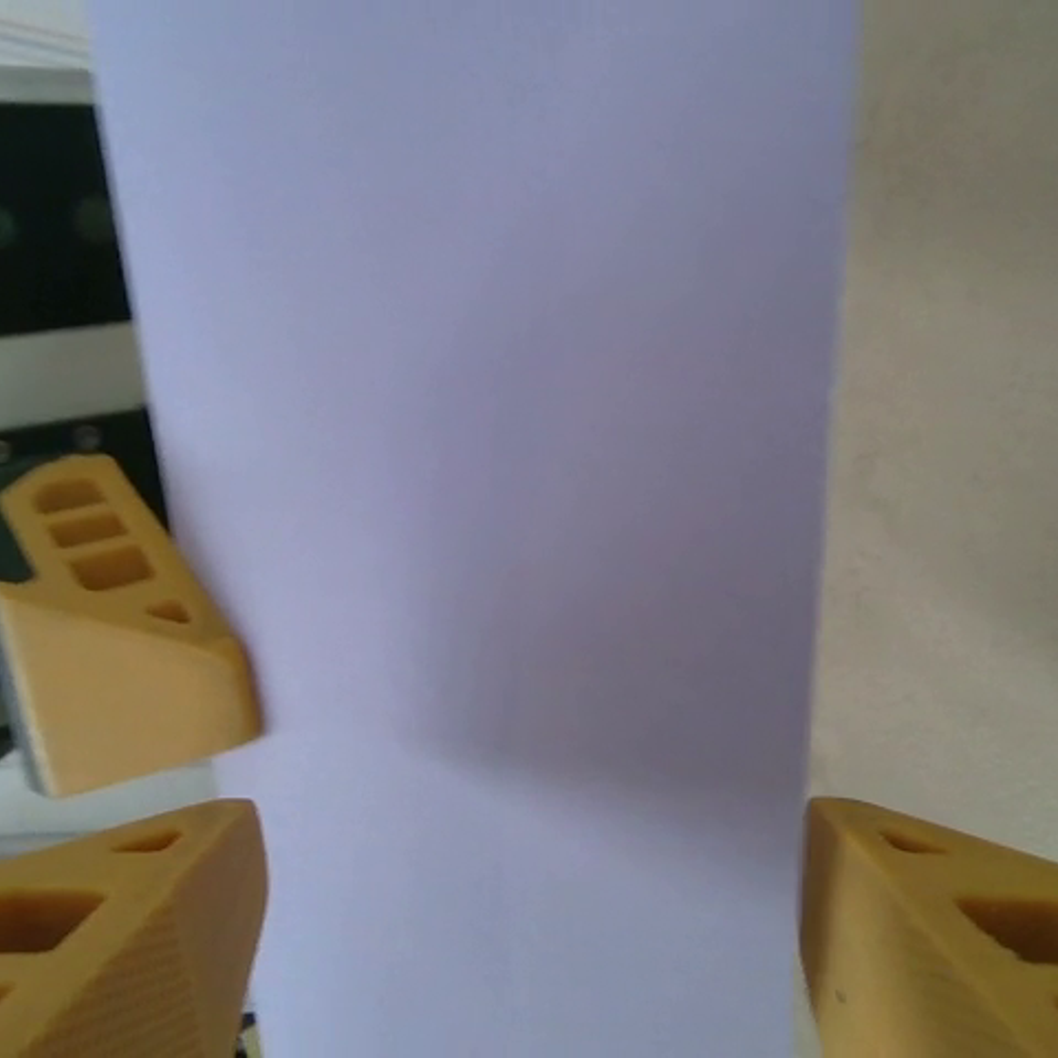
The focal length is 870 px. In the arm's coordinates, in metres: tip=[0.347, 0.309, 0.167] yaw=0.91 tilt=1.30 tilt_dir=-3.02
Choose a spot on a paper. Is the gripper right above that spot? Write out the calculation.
Paper: pixel (481, 847)
Going straight down, the gripper lands at: (577, 835)
Error right in the picture ≈ -0.015 m
Error up in the picture ≈ -0.002 m
Picture right, in the arm's axes = (cos(yaw), sin(yaw)) = (cos(0.91), sin(0.91)) = (0.614, 0.790)
Picture up, in the arm's axes = (-sin(yaw), cos(yaw)) = (-0.790, 0.614)
Move = error right × picture right + error up × picture up = -0.015 × (0.614, 0.790) + (-0.002) × (-0.790, 0.614) = (-0.008, -0.013) m
Target = tip + move = (0.347, 0.309) + (-0.008, -0.013) = (0.339, 0.296) m
Length of the move = √((-0.008)² + (-0.013)²) = 0.015 m
Lined up (within 0.02 m)? 0.015 < 0.02, so yes
